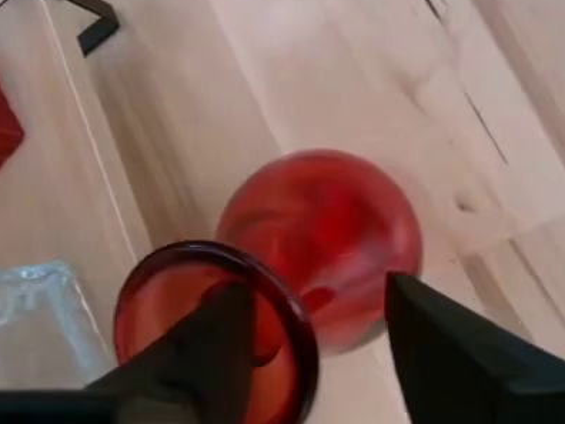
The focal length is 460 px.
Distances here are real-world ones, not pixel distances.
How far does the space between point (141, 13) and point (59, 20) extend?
0.043 metres

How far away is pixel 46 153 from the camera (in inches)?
7.24

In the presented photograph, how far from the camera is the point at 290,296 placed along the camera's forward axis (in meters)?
0.093

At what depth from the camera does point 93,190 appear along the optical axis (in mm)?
175

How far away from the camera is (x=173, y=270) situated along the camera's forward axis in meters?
0.100

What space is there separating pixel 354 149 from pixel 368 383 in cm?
9.2

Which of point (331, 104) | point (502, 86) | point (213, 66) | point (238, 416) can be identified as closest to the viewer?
point (238, 416)

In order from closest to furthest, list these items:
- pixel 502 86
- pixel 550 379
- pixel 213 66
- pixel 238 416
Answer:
pixel 550 379
pixel 238 416
pixel 502 86
pixel 213 66

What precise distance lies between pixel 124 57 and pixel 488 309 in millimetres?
194

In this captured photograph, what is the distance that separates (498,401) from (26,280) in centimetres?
16.4

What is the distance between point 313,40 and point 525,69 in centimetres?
7.9

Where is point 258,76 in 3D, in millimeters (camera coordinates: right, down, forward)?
(-10, -57, 196)

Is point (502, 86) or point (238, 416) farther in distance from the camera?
point (502, 86)

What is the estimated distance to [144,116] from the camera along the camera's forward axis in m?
0.219

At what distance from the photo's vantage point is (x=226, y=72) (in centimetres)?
20.2

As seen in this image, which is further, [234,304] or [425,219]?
[425,219]

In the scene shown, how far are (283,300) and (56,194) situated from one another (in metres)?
0.129

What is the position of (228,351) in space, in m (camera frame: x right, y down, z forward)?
(-0.008, 0.022, 0.073)

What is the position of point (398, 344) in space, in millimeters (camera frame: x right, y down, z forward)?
(24, 27, 95)

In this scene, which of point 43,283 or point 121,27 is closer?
point 43,283

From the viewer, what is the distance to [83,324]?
177mm

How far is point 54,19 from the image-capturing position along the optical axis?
0.604 ft

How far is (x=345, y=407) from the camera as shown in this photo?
0.185 metres
